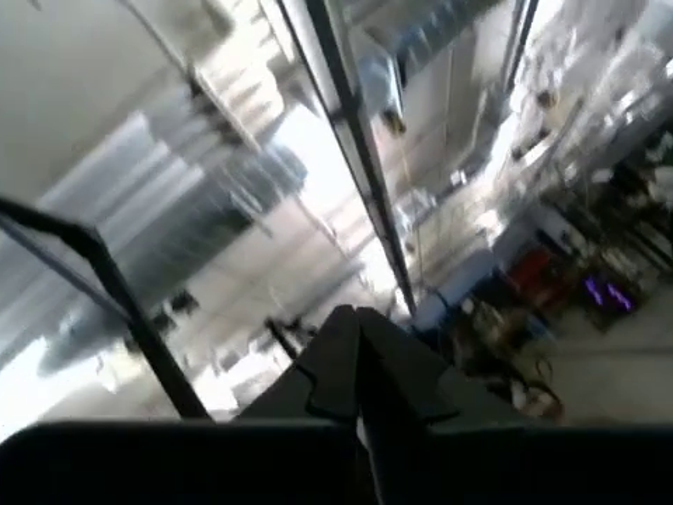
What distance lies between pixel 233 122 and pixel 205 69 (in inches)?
14.15

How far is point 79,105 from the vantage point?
172.2 centimetres

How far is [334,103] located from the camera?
2.11 m

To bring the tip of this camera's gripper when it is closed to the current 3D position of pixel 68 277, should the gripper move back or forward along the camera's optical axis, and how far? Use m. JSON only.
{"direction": "forward", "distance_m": 0.667}

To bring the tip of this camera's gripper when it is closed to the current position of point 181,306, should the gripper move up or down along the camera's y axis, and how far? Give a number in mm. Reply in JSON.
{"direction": "down", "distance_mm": 401}

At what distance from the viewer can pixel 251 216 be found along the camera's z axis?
2.97 meters

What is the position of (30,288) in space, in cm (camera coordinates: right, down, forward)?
(-152.2, 17.9, 218.1)

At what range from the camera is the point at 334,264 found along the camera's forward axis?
447.0 centimetres

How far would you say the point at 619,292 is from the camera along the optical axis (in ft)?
16.46

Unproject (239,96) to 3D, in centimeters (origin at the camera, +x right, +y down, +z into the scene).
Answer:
(-44.7, -71.5, 206.1)

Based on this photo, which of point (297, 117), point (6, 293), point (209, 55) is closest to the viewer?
point (209, 55)

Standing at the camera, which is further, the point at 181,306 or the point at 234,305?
the point at 234,305

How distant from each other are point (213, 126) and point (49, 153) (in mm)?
727

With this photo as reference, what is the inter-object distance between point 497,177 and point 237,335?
10.855ft

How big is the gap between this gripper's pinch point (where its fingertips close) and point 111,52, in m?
1.92

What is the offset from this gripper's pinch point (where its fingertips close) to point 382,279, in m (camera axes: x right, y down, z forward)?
(0.500, 0.290, 5.055)

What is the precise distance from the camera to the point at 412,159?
4182 millimetres

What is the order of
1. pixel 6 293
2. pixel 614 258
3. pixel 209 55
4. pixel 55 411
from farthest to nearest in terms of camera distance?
1. pixel 614 258
2. pixel 55 411
3. pixel 6 293
4. pixel 209 55

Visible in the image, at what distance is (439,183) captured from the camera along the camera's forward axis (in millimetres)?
4810

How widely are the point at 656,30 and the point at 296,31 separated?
161.00 inches

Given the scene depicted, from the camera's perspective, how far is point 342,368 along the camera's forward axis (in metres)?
0.07

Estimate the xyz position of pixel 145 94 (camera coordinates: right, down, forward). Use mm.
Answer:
(-802, -660, 1861)

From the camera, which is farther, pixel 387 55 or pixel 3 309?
pixel 387 55

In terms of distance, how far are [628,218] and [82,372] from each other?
5397mm

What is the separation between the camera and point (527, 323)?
509.7 centimetres

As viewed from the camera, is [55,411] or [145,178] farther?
[55,411]

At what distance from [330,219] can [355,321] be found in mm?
3650
